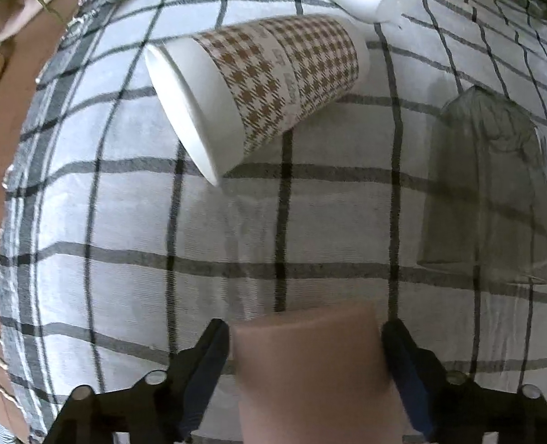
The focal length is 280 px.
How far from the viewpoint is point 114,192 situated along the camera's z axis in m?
0.149

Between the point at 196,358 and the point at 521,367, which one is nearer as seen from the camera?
the point at 196,358

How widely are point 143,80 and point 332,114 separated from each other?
0.131 meters

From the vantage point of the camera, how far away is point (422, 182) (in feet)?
0.466

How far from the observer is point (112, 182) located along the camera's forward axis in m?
0.150

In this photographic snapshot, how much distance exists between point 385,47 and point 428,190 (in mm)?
110

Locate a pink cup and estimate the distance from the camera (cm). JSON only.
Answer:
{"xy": [321, 397], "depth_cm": 8.2}

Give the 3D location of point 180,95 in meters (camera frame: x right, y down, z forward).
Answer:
(-0.032, -0.042, 0.083)

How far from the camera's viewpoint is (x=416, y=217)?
139 millimetres

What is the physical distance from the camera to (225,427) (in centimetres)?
12.5

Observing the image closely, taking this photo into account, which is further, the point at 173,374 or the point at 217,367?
the point at 217,367

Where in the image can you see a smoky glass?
[484,184]

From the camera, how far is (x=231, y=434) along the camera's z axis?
0.124 meters

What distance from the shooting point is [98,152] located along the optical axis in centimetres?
15.4

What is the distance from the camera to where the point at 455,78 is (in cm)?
15.4

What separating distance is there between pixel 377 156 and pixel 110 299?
0.569 ft

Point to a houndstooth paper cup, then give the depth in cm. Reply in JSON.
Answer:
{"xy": [258, 89], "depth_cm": 9.4}

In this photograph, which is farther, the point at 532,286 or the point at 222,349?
the point at 532,286

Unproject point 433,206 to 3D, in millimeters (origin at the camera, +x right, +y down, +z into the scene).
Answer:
(89, -11, 139)
